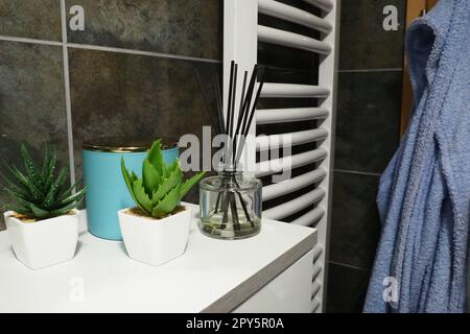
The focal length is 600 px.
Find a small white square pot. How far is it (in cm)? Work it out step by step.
Position in the image: (44, 239)
Edge pixels: (10, 240), (77, 238)
Size in pixels = √((77 − 10)² + (240 − 238)²) = 67 px
Real size ≈ 6.3 cm
Depth = focal length × real size / size in pixels = 600 × 6.3 / 67 = 56.4 cm
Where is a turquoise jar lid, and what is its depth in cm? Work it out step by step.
Position in the image: (125, 144)
Edge pixels: (83, 145), (177, 143)
Size in pixels = √((177 − 83)² + (145 − 143)²) = 94 px
Real size ≈ 10.0 cm
Depth = focal length × real size / size in pixels = 600 × 10.0 / 94 = 63.8 cm
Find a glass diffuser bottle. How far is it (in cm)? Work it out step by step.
Position in the image: (230, 205)
Edge pixels: (230, 165), (230, 239)
Size in pixels = 239 − 165 = 74 px
Real size ≈ 8.4 cm
Depth = focal length × real size / size in pixels = 600 × 8.4 / 74 = 68.1 cm
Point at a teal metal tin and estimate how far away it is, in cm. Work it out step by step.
Position in the image: (113, 180)
Edge pixels: (90, 232), (132, 139)
Size in pixels = √((132 − 90)² + (232 − 139)²) = 102 px
Real size ≈ 10.7 cm
Depth = focal length × real size / size in pixels = 600 × 10.7 / 102 = 62.9 cm
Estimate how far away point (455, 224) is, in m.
0.824
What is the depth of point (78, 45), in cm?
67.6
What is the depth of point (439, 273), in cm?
84.5
